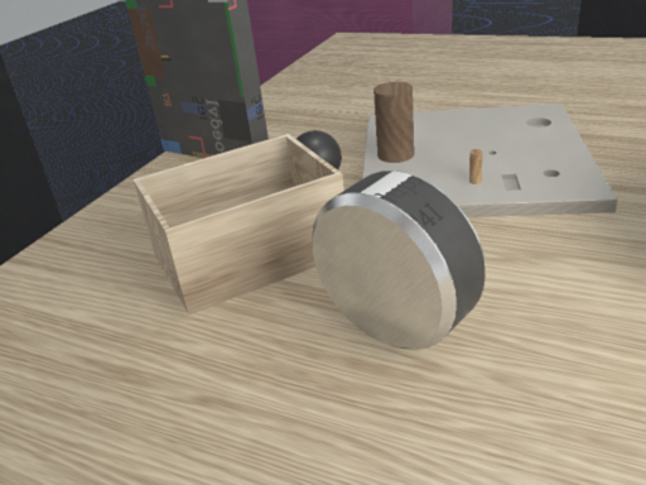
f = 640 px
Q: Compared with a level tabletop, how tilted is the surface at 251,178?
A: Approximately 90°
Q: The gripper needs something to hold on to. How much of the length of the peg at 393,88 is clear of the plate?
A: Approximately 53 mm
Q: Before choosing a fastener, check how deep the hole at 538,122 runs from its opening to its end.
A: Approximately 6 mm
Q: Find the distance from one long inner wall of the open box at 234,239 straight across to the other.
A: Approximately 69 mm
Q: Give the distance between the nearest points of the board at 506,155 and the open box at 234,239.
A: Approximately 25 mm
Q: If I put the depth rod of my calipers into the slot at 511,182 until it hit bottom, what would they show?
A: Approximately 4 mm
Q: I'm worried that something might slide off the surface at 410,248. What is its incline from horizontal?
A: Approximately 89°
